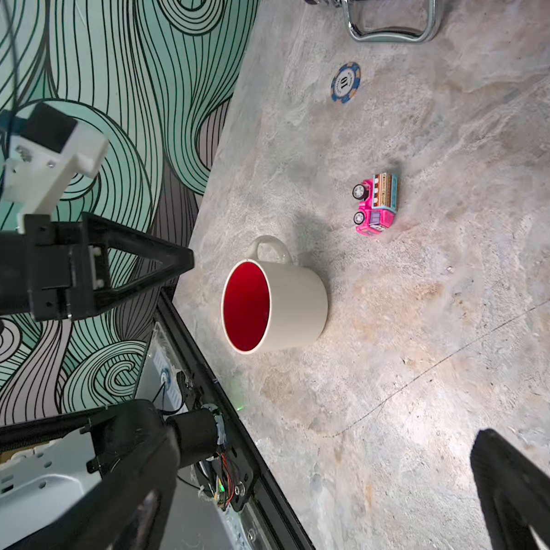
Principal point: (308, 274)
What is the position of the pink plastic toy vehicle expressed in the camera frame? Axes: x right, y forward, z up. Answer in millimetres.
51, 278, 68

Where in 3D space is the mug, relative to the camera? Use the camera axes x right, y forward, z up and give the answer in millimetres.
-40, 280, -24

